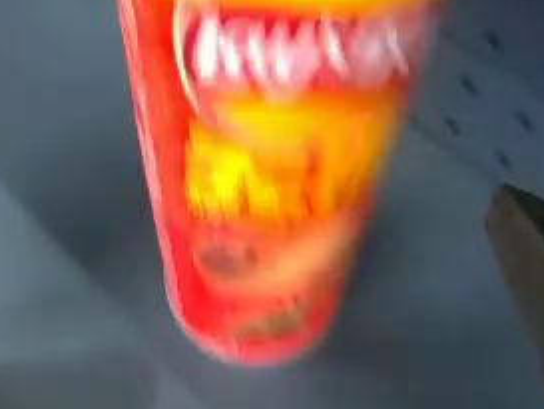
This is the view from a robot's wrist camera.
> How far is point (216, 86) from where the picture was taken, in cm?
12.0 centimetres or so.
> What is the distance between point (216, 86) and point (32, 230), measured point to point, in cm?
Estimated: 17.8 centimetres.
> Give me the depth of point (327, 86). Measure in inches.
I'd say 4.7 inches.
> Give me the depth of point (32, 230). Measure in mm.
Roughly 270 millimetres.
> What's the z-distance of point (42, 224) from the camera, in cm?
Roughly 27.1 centimetres from the viewpoint.
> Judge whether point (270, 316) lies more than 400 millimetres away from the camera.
no
